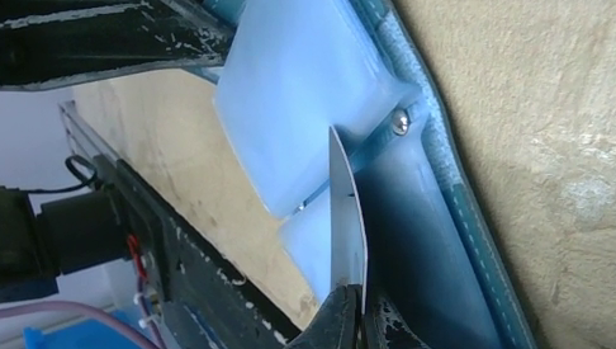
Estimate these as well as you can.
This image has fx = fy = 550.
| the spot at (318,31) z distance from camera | 6 inches. |
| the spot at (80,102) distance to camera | 25 inches. |
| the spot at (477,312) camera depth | 5 inches. |
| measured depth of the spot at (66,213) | 18 inches. |
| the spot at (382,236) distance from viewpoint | 6 inches. |
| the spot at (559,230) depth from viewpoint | 4 inches. |
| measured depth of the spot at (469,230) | 5 inches. |
